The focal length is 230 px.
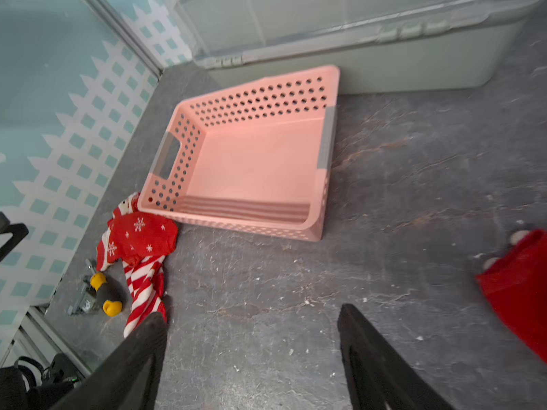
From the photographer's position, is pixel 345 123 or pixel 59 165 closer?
pixel 345 123

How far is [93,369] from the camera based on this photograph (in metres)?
0.373

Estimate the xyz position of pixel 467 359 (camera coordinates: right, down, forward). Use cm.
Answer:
(17.0, 12.8, 22.9)

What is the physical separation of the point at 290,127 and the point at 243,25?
156 millimetres

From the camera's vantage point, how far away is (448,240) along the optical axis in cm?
26.6

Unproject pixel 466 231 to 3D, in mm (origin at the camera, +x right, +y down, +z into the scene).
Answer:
(199, 26, 264)

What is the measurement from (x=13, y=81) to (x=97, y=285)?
0.471 m

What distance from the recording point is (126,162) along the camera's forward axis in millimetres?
579

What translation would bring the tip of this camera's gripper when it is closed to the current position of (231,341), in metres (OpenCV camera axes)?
(-0.047, 0.122, 0.210)

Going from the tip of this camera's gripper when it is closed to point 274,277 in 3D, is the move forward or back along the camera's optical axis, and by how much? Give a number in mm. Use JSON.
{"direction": "forward", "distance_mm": 221}

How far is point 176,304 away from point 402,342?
307mm

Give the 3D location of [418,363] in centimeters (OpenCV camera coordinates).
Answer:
(13.5, 14.0, 23.8)

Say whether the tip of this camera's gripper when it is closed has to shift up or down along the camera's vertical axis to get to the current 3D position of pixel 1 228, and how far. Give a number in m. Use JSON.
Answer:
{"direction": "up", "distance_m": 0.027}

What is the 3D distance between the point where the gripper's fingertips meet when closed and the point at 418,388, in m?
0.057

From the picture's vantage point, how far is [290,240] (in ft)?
1.079

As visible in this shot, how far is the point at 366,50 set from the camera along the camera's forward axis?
28.9 cm

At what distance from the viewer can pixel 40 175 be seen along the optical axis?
50.2 centimetres

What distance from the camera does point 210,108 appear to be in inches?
16.28

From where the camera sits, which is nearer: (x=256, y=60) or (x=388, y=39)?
(x=388, y=39)

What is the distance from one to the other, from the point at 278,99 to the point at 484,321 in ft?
1.133

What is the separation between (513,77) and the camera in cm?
30.5

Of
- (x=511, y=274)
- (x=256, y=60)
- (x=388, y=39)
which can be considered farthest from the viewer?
(x=256, y=60)

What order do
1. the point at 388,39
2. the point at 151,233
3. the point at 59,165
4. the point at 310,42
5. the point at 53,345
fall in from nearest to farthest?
1. the point at 388,39
2. the point at 310,42
3. the point at 151,233
4. the point at 53,345
5. the point at 59,165

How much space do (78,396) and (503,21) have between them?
0.378m

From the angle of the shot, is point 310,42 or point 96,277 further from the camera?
point 96,277

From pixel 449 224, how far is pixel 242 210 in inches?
10.30

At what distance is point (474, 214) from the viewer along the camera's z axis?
0.268 metres
